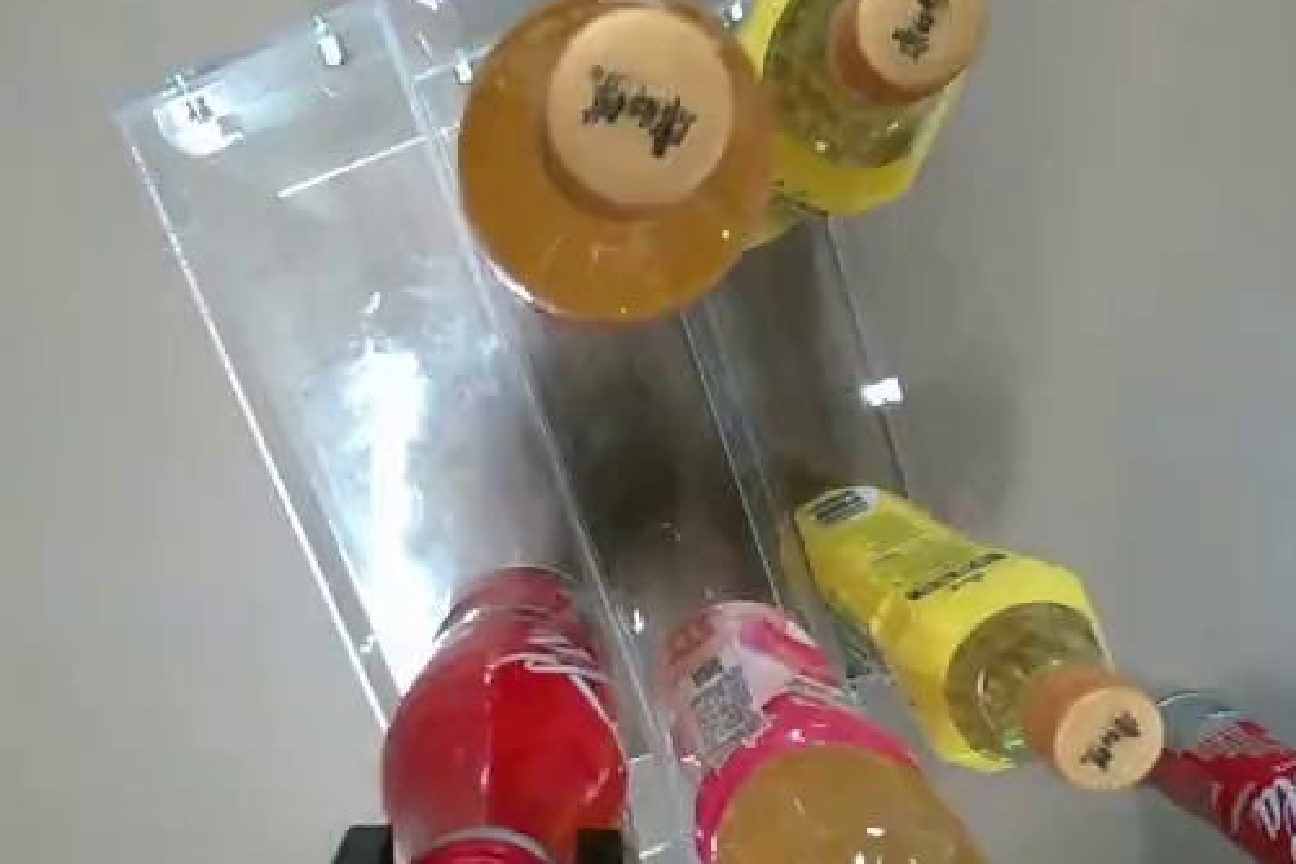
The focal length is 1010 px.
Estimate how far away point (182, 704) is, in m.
0.488
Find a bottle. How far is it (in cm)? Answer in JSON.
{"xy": [986, 632], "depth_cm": 29.5}
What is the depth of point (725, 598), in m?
0.477
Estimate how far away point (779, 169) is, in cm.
27.3
